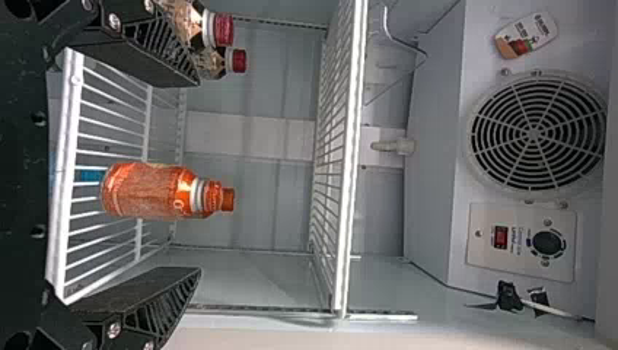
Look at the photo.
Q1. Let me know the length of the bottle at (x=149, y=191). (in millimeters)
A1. 180 mm

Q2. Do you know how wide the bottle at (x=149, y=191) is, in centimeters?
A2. 6.2 cm

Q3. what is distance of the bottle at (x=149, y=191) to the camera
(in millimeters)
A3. 364 mm

